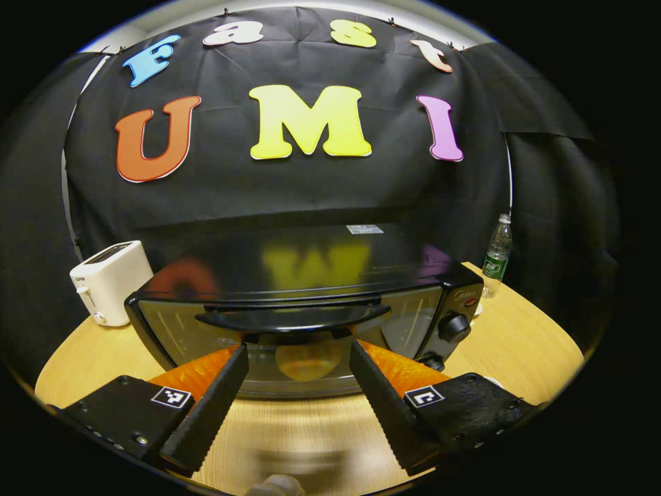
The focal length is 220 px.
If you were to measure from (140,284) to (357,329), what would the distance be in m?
0.47

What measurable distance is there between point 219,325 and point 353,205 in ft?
1.58

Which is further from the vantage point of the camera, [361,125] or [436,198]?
[436,198]

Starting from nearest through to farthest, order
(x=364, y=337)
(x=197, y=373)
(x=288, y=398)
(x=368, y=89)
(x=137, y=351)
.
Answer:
1. (x=197, y=373)
2. (x=364, y=337)
3. (x=288, y=398)
4. (x=137, y=351)
5. (x=368, y=89)

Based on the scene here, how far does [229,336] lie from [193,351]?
5.5cm

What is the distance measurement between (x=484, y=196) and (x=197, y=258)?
0.84 metres

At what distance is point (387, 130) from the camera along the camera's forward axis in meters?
0.52

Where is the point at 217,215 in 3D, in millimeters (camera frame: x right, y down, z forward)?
(-268, -91, 470)

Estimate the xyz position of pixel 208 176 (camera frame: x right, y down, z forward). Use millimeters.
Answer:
(-287, -198, 443)

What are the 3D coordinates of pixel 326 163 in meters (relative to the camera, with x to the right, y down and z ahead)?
(-0.004, -0.235, 0.505)

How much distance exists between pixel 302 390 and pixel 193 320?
13.8 cm

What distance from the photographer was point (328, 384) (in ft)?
0.59

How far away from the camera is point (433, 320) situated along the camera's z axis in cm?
16.2

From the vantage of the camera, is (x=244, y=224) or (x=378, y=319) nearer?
(x=378, y=319)

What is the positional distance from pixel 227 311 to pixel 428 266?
0.16m

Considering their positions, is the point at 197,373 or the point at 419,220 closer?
the point at 197,373

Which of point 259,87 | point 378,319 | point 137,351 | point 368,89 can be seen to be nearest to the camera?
point 378,319

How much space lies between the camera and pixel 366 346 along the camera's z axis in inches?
5.10

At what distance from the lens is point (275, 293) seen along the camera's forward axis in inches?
5.49

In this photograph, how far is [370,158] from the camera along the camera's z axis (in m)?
0.53

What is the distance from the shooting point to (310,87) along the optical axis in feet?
1.46

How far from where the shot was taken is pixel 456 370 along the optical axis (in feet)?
0.76

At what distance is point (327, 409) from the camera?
0.595 feet
